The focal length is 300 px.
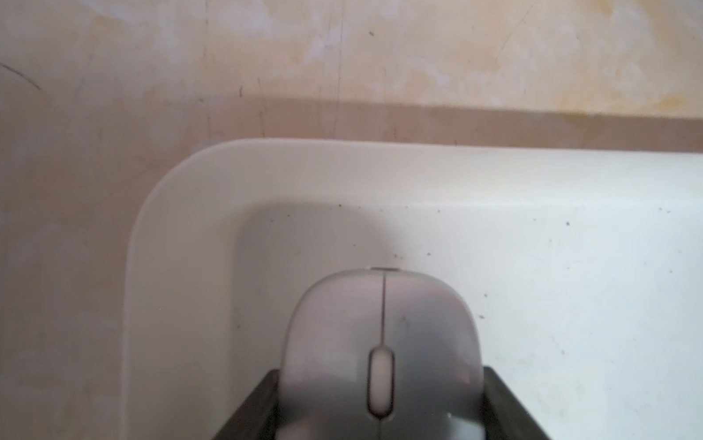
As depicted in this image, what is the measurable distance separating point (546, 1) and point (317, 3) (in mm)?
108

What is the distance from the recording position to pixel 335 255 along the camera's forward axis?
0.370 ft

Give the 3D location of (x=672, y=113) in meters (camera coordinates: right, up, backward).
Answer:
(0.160, 0.050, -0.134)

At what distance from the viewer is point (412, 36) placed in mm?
125

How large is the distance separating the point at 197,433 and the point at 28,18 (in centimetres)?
14.4

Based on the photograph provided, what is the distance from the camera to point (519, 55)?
129 millimetres

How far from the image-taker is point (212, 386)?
104mm

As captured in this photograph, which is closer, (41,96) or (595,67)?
(41,96)

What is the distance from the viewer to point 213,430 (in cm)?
9.8

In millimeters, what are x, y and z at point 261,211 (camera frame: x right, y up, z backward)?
(-32, 3, -112)

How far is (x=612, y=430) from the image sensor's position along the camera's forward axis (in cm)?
11.5

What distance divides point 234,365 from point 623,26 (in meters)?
0.22

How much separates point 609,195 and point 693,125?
0.07m

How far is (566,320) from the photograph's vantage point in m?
0.12

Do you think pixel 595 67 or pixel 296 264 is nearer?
pixel 296 264

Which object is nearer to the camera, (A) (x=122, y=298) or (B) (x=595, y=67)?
(A) (x=122, y=298)

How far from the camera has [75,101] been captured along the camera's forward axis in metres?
0.11

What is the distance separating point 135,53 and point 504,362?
0.587 feet

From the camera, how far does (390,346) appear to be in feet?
0.27

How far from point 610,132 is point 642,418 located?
0.389 ft

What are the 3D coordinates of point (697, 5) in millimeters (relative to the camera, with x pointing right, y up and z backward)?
(183, 106, -141)
